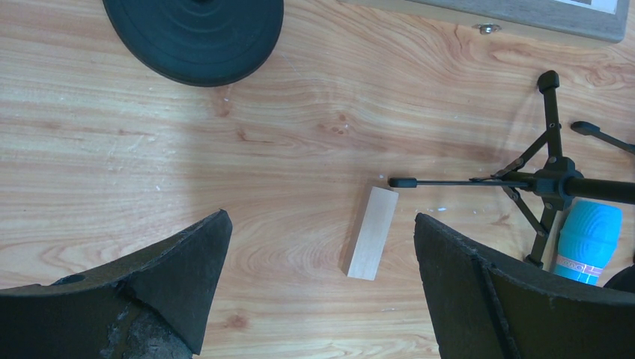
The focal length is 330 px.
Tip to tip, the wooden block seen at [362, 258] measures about 2.9 inches.
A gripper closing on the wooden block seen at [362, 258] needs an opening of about 1.1 inches.
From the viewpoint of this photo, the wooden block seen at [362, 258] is 10.2 inches away.
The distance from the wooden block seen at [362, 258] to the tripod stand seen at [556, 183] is 6.1 inches.
